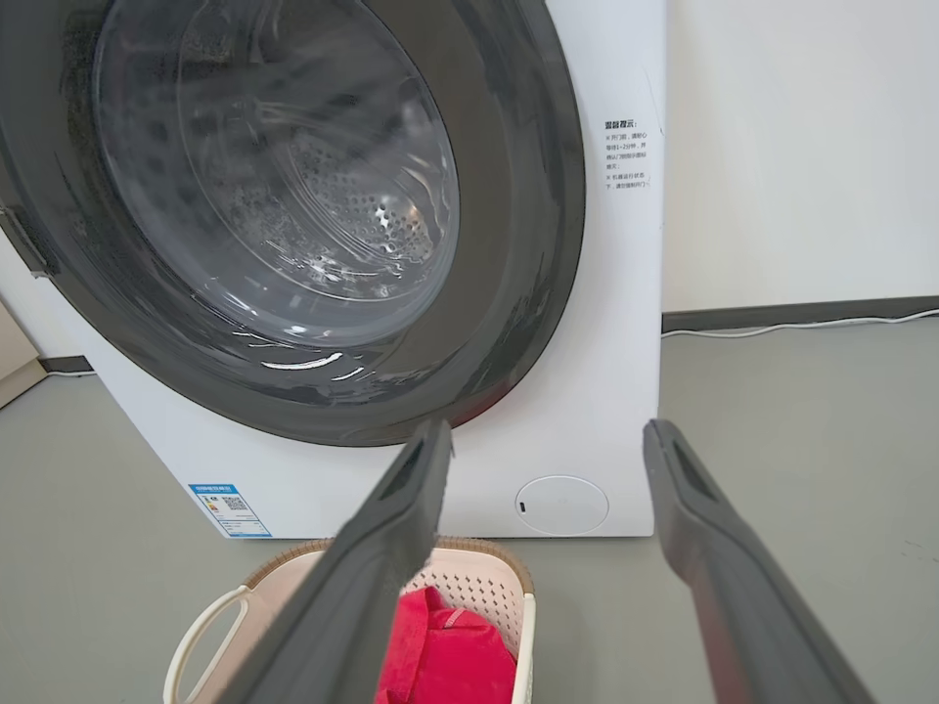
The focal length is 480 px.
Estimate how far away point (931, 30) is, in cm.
64.4
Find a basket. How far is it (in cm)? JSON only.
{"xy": [481, 578], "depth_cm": 47.5}
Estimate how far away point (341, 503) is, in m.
0.593
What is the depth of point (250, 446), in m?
0.545
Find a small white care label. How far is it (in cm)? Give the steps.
Position in the image: (629, 177)
Opposite edges: (626, 119), (628, 188)
Apparent size = √((628 - 626)² + (188 - 119)²) = 69 px
True size ≈ 4.7 cm
Distance = focal length × true size / apparent size = 480 × 4.7 / 69 = 32.7 cm
